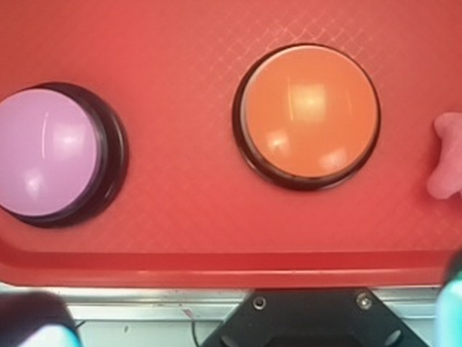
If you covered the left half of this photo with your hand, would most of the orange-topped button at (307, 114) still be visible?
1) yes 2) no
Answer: 1)
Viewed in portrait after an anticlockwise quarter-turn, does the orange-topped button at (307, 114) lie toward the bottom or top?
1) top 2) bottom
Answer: 1)
